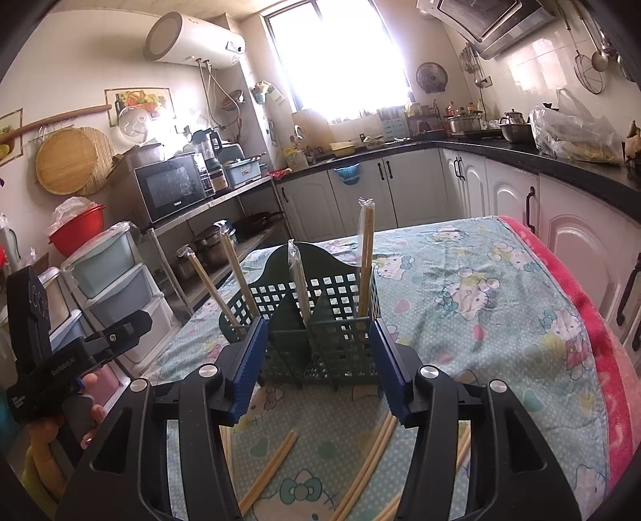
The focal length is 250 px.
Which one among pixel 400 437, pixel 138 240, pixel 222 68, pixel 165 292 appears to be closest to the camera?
pixel 400 437

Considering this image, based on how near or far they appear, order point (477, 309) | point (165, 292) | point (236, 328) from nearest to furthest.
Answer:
1. point (236, 328)
2. point (477, 309)
3. point (165, 292)

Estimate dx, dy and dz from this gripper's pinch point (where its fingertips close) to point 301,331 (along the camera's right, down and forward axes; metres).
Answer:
(-0.018, 0.030, 0.106)

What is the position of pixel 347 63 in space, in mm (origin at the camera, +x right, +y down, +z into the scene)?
(280, -1889, 1739)

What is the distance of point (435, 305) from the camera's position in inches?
13.27

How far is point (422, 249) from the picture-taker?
0.499m

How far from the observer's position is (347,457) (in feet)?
0.592

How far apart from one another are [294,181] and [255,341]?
5.960 feet

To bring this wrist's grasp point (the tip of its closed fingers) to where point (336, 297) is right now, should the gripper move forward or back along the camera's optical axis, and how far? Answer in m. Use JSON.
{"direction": "forward", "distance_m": 0.159}

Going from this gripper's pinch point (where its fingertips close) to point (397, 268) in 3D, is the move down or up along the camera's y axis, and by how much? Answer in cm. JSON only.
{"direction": "up", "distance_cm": 2.7}

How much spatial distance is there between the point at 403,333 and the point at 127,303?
3.074 ft

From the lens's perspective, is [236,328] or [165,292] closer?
[236,328]

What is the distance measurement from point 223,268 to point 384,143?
1593 mm

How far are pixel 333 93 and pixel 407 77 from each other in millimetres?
719

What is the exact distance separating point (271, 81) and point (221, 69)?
515 mm

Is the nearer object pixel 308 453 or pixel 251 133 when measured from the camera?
pixel 308 453

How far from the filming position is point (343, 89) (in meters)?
1.884

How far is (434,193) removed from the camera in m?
1.552

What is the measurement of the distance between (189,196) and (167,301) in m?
0.524

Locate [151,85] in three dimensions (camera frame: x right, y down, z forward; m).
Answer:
(-1.158, -1.234, 1.060)

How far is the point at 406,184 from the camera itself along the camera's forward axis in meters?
1.582

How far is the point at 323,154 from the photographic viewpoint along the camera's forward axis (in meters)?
2.072

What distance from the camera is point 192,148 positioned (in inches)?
48.82

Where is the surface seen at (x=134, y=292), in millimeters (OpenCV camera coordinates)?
(-715, 112, 757)

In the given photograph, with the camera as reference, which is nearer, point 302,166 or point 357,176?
point 357,176

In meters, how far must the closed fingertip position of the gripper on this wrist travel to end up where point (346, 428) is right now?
0.161

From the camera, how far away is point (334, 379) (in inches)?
10.41
